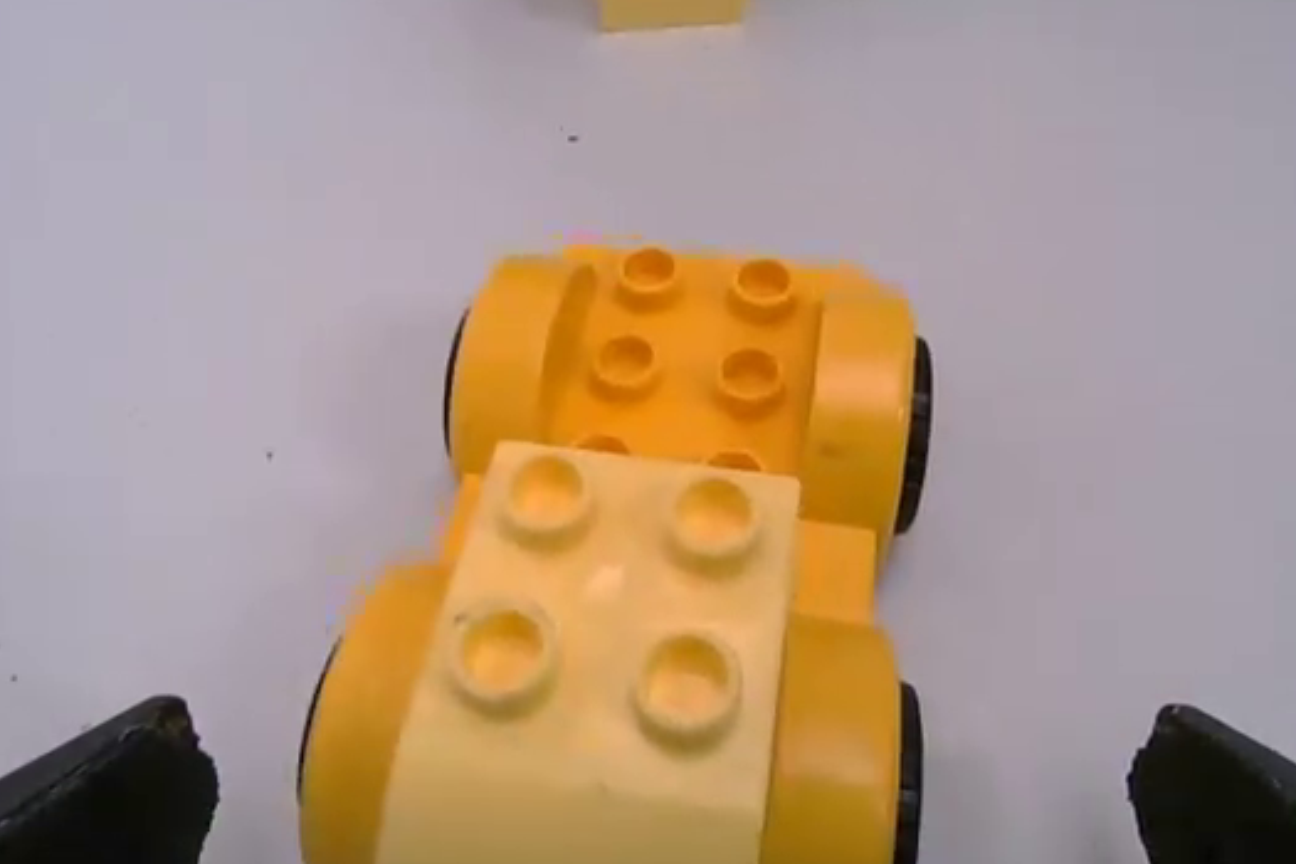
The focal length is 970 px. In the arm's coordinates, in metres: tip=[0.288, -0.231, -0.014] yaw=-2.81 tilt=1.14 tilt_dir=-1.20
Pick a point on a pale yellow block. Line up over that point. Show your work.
Pale yellow block: pixel (618, 719)
Going straight down, the gripper lands at: (667, 756)
Gap right in the picture ≈ -0.003 m
Gap up in the picture ≈ -0.002 m
Picture right, in the arm's axes = (cos(yaw), sin(yaw)) = (cos(-2.81), sin(-2.81)) = (-0.946, -0.326)
Picture up, in the arm's axes = (-sin(yaw), cos(yaw)) = (0.326, -0.946)
Move = gap right * picture right + gap up * picture up = -0.003 * (-0.946, -0.326) + (-0.002) * (0.326, -0.946) = (0.002, 0.003) m
Target = tip + move = (0.288, -0.231) + (0.002, 0.003) = (0.290, -0.228) m
Distance to move = sqrt(0.002^2 + 0.003^2) = 0.004 m
Lined up to begin with (within 0.02 m)? 0.004 < 0.02, so yes
